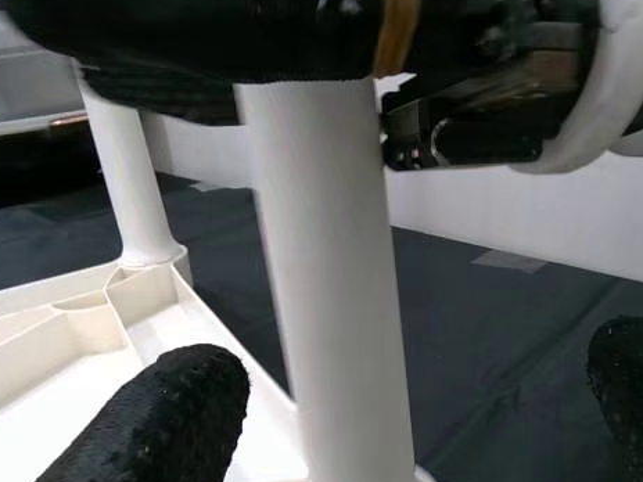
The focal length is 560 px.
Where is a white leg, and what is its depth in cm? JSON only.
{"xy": [312, 130], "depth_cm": 13.5}
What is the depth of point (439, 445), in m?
0.287
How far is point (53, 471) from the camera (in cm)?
6.2
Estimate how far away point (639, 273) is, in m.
0.457
